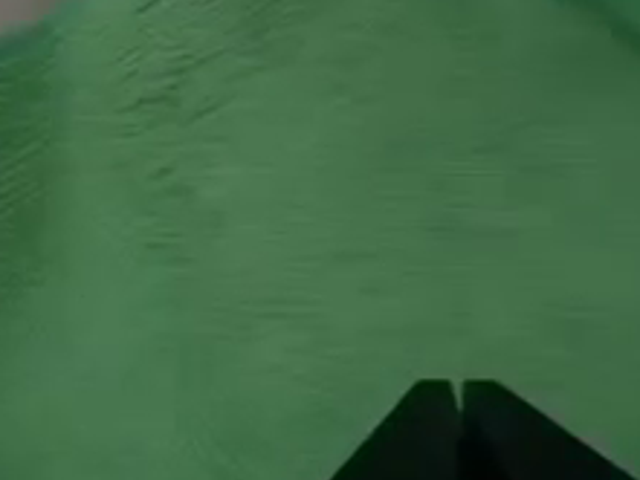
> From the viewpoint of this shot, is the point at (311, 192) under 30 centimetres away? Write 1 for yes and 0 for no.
1
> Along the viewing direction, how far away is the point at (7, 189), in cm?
approximately 18.1 centimetres
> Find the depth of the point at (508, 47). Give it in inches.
approximately 7.1 inches
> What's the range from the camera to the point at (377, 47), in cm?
approximately 18.3 centimetres
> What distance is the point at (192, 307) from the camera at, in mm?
approximately 168 millimetres
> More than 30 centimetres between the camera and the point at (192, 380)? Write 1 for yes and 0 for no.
0
